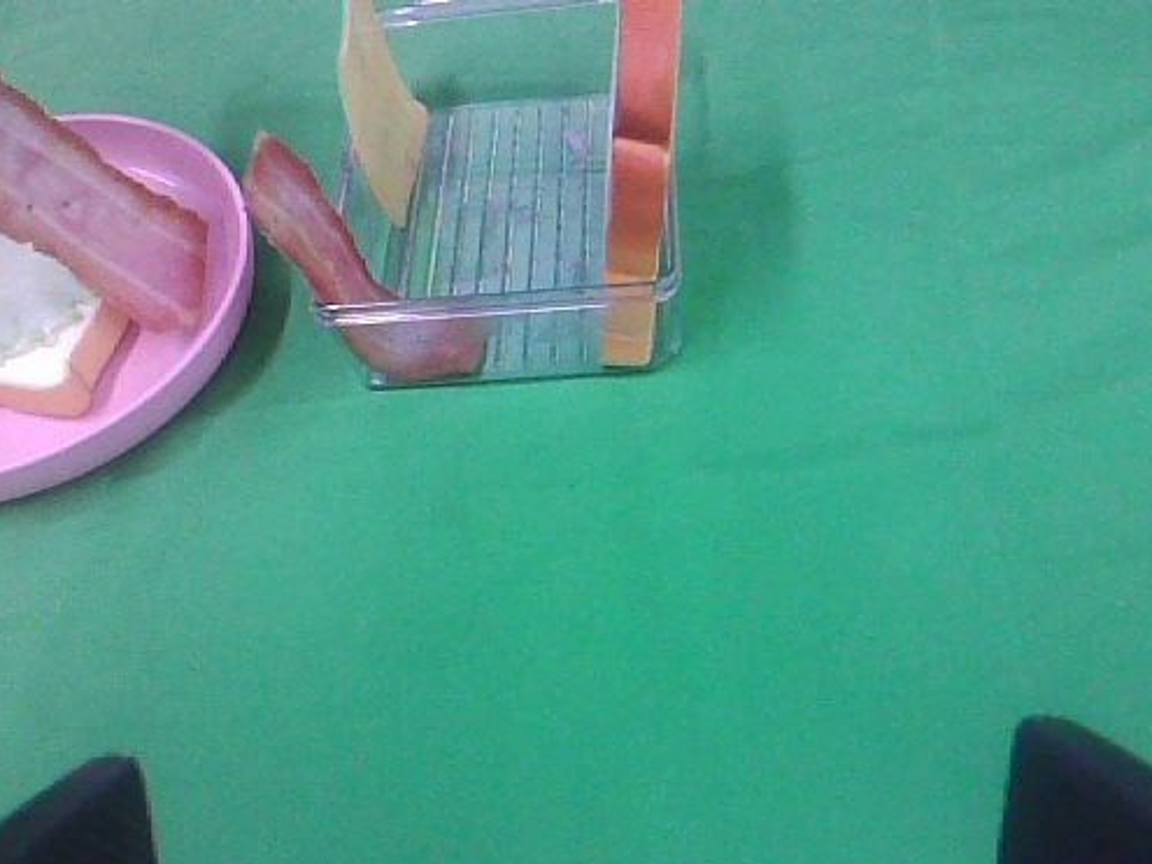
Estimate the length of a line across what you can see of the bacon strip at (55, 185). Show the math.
Physical size ≈ 4.1 cm
Endpoints: (18, 238), (85, 143)
Size in the image = √((85 - 18)² + (238 - 143)²) = 116 px
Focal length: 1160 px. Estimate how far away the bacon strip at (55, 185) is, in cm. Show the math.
Depth = focal length × physical size / size in the image = 1160 × 4.1 / 116 = 41.0 cm
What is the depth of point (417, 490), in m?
0.412
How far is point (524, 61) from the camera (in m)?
0.547
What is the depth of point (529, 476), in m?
0.408
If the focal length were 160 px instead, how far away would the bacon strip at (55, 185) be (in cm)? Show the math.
Depth = focal length × physical size / size in the image = 160 × 4.1 / 116 = 5.7 cm
